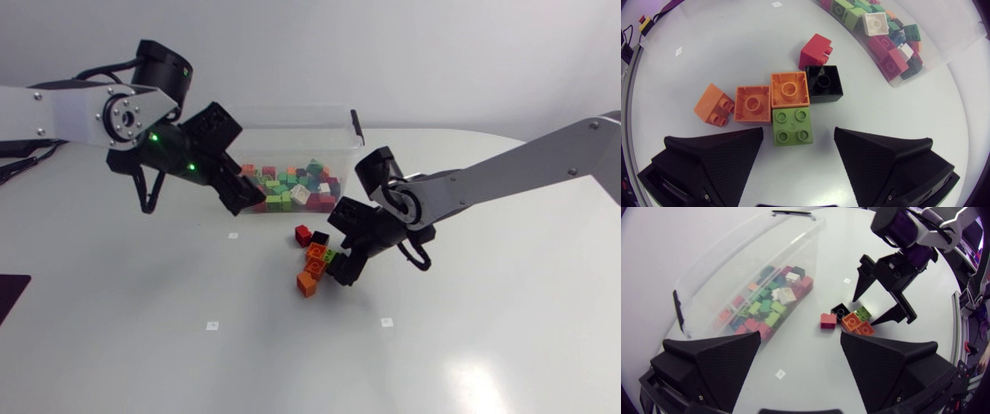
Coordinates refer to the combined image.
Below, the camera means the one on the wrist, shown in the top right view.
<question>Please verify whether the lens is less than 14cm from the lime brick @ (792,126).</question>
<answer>Yes</answer>
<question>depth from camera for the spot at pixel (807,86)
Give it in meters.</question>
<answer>That's 0.113m.</answer>
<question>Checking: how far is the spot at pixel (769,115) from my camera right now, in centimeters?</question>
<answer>About 10.3cm from the camera.</answer>
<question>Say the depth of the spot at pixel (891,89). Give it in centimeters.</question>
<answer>Approximately 14.9cm.</answer>
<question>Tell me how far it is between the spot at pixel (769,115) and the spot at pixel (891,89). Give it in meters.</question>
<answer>0.159m or so.</answer>
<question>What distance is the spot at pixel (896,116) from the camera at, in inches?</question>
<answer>I'd say 5.3in.</answer>
